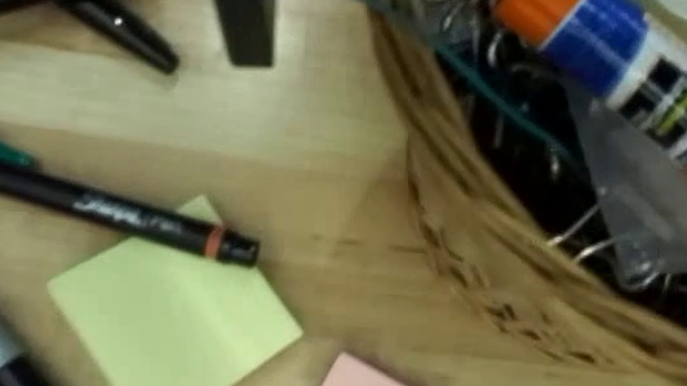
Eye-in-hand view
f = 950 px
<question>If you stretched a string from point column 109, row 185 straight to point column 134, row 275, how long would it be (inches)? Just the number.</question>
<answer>1.2</answer>
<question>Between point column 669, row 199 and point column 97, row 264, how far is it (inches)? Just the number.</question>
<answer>6.6</answer>
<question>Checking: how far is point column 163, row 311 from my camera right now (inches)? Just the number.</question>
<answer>11.1</answer>
